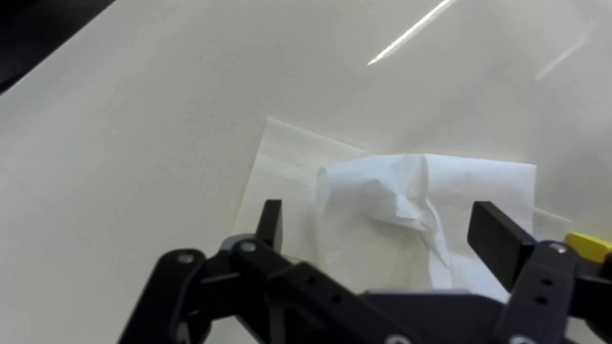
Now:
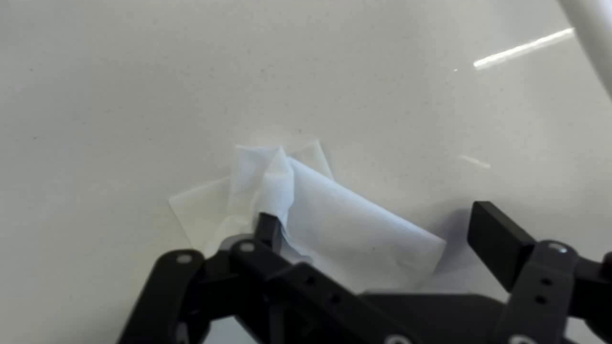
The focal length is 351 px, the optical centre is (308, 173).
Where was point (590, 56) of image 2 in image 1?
out of view
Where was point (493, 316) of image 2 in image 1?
on the gripper
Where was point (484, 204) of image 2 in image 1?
on the gripper
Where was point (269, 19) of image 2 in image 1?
out of view
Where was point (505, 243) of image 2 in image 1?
on the gripper
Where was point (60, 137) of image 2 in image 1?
[234, 111]
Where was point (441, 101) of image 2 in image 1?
out of view
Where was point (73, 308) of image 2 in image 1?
hidden
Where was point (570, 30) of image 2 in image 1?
out of view
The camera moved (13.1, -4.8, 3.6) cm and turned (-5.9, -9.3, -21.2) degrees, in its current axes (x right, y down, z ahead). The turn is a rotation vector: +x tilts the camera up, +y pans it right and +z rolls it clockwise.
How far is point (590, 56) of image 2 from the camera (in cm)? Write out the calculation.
Same point in image 1: out of view, so can't triangulate
Depth by eye ≈ 14.8 cm
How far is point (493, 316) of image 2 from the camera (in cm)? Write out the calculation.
Same point in image 1: it moves with the camera, so can't triangulate
Depth by eye ≈ 8.7 cm
